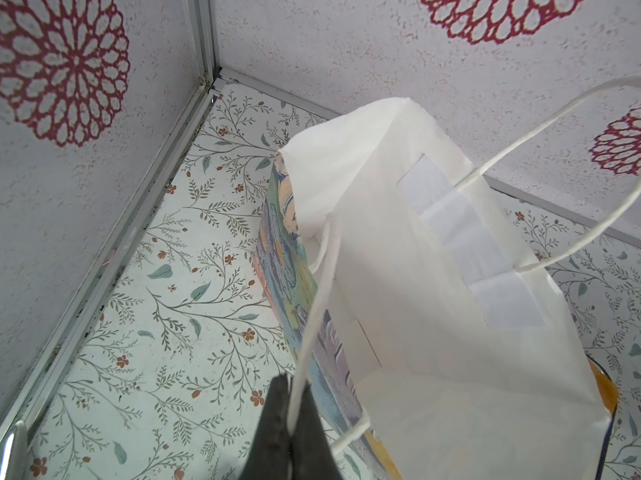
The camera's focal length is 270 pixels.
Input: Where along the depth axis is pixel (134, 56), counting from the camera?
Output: around 33.2 centimeters
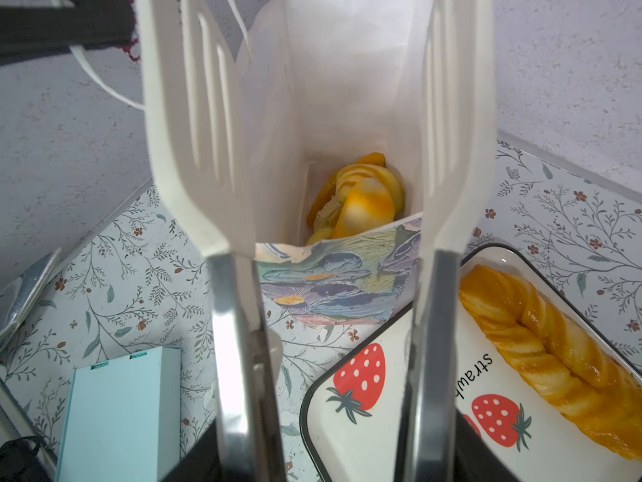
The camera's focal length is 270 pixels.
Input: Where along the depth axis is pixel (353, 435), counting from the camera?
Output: around 31.1 centimeters
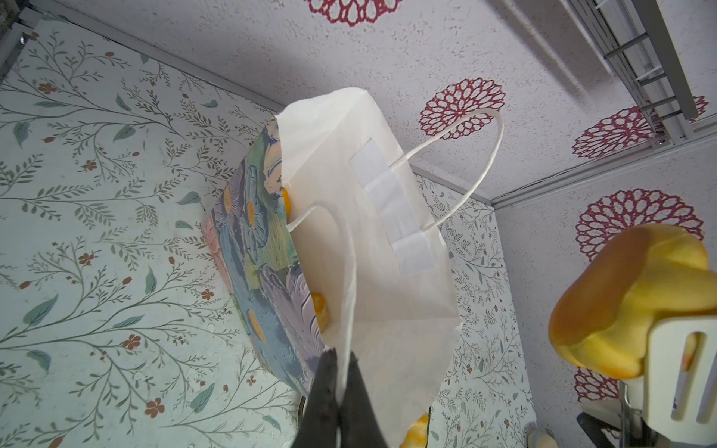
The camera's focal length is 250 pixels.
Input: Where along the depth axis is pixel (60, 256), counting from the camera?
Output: around 28.6 centimeters
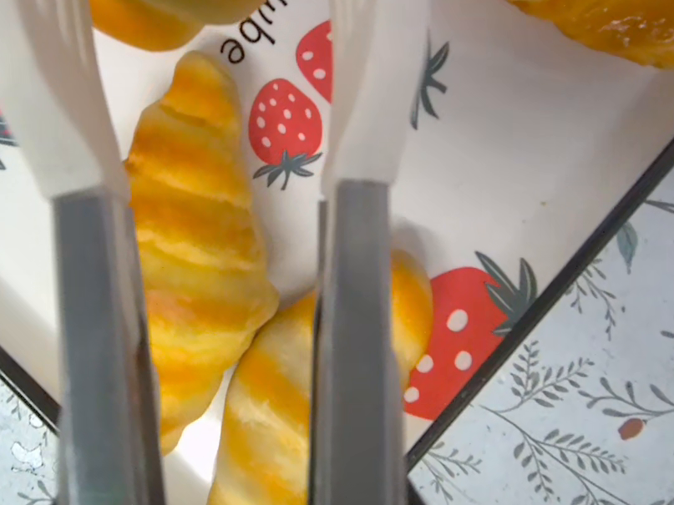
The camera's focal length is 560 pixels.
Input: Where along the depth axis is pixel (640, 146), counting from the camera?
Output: around 25.5 centimeters
